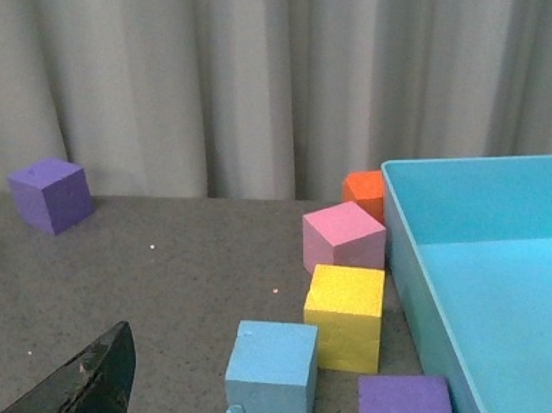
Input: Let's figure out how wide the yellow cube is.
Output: 5.8 cm
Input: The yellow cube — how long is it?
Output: 8.3 cm
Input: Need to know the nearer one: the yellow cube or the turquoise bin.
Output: The yellow cube
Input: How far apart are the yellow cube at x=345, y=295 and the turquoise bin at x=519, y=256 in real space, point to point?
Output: 24.3 cm
